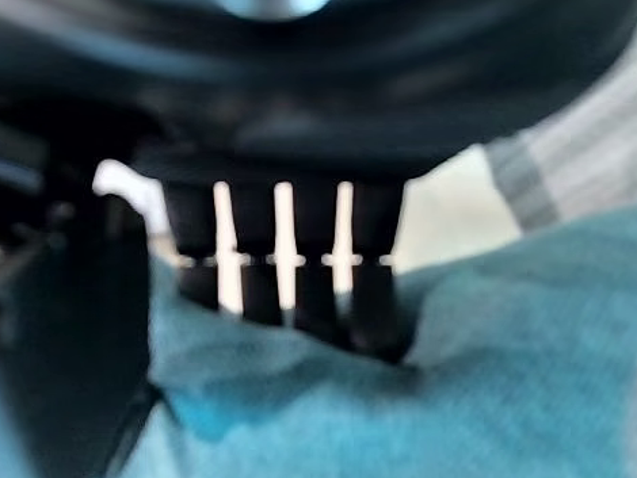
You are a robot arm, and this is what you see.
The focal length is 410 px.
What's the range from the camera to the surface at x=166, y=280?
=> It's 4.9 inches away.
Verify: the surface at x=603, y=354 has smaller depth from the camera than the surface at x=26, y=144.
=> No
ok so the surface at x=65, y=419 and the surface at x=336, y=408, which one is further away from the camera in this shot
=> The farther one is the surface at x=336, y=408.
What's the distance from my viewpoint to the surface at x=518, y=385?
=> 4.1 inches, roughly.
